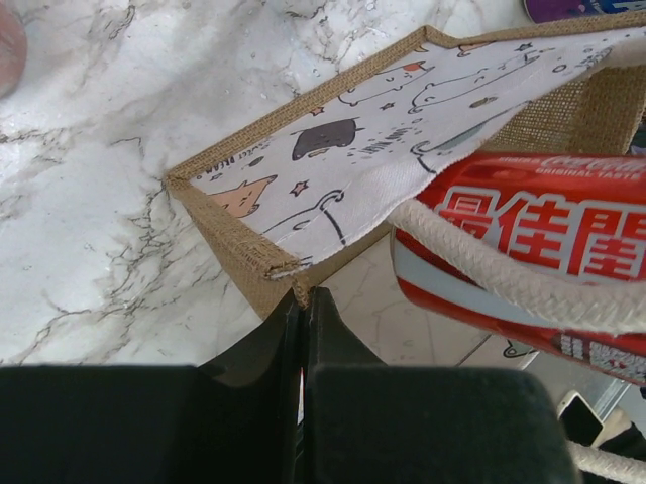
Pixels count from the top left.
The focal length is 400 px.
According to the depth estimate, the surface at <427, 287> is 0.128 metres from the camera.
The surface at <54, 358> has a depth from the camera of 0.234 metres.
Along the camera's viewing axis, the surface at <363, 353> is 0.084 metres out.
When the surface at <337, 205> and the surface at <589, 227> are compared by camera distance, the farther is the surface at <337, 205>.
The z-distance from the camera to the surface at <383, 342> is 0.241 metres.
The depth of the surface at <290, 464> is 0.080 metres.
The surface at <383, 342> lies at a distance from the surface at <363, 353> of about 0.163 metres.
